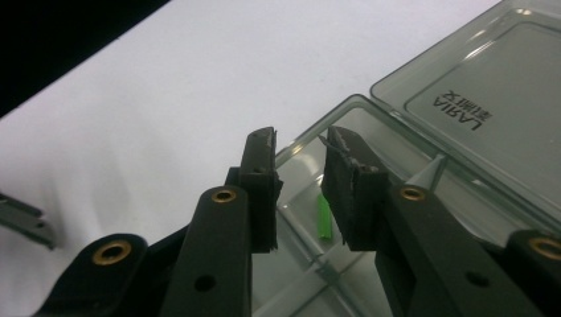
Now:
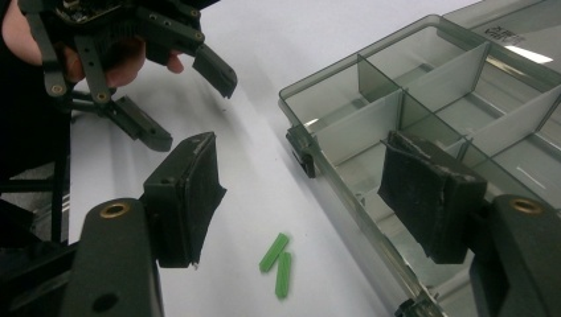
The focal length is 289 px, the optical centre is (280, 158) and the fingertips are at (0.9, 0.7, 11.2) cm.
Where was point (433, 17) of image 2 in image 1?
[356, 98]
